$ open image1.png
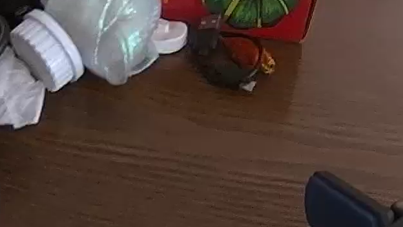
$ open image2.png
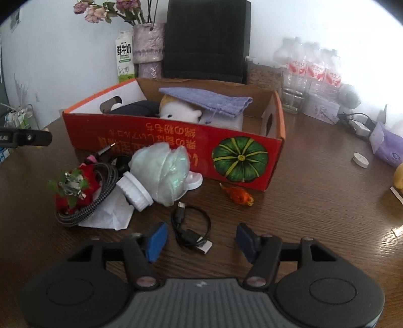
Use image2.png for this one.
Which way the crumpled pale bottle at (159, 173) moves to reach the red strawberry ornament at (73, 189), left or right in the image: left.
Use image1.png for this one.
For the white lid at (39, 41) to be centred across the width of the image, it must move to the right.
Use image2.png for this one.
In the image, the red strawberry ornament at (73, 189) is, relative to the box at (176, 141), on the left.
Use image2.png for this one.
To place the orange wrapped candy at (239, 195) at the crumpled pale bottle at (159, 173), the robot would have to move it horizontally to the left in the image.
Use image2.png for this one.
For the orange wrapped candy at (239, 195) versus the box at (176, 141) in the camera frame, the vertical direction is down.
